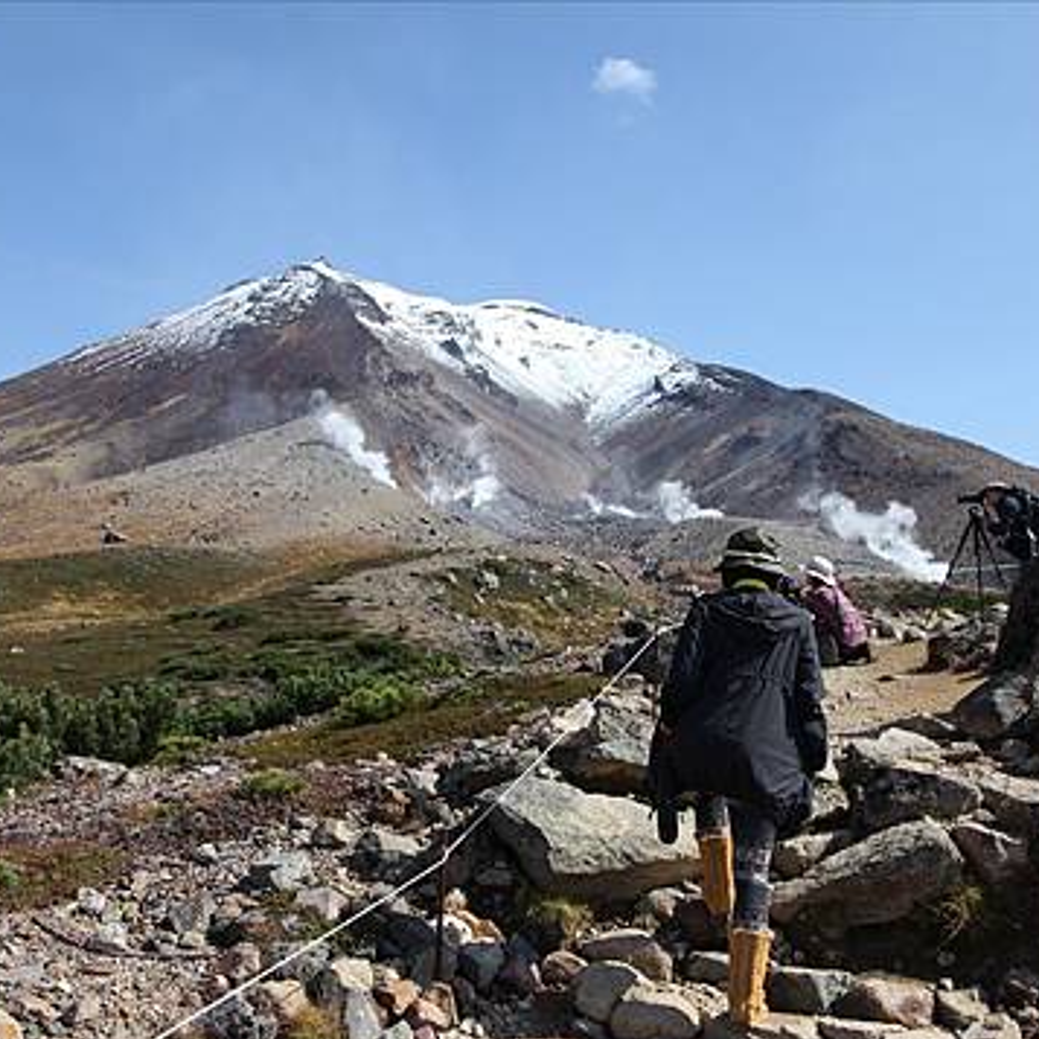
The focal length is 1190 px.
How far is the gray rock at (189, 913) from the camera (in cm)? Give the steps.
Opposite edges: (165, 914), (213, 914)
True size ≈ 29.7 cm
Apparent size = 213 - 165 = 48 px
Depth = focal length · true size / apparent size = 1190 · 29.7 / 48 = 736.3 cm
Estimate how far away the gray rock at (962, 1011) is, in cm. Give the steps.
Opposite edges: (934, 1009), (989, 1009)
True size ≈ 26.9 cm
Apparent size = 989 - 934 = 55 px
Depth = focal length · true size / apparent size = 1190 · 26.9 / 55 = 582.0 cm
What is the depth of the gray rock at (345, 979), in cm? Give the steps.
Opposite edges: (316, 979), (375, 979)
True size ≈ 30.3 cm
Apparent size = 375 - 316 = 59 px
Depth = focal length · true size / apparent size = 1190 · 30.3 / 59 = 611.1 cm
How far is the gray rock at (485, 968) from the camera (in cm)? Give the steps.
Opposite edges: (456, 960), (507, 960)
True size ≈ 28.2 cm
Apparent size = 507 - 456 = 51 px
Depth = focal length · true size / apparent size = 1190 · 28.2 / 51 = 658.0 cm
